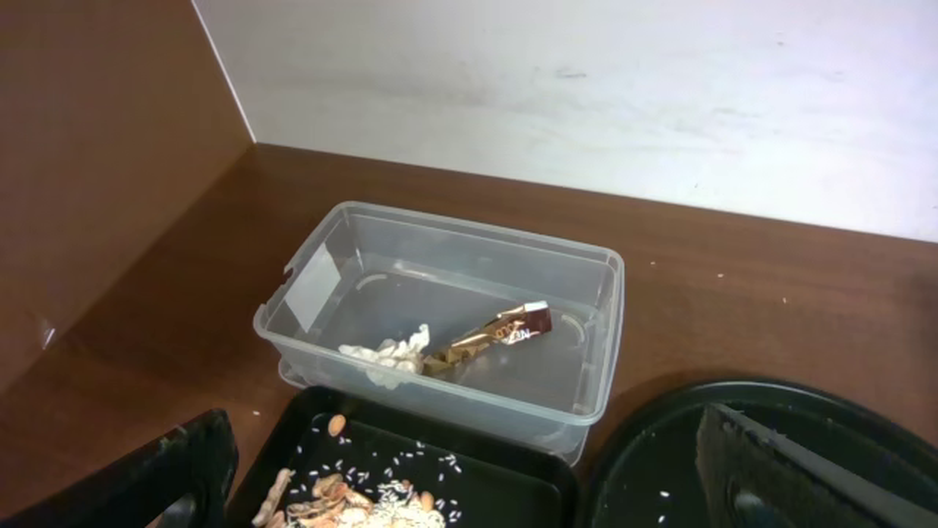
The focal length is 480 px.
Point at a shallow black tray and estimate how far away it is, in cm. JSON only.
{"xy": [491, 443], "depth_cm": 42.3}
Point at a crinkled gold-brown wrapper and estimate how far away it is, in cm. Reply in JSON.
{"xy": [491, 338], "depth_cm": 48.7}
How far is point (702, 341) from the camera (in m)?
0.515
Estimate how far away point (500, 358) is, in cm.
50.6
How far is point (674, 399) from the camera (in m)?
0.453
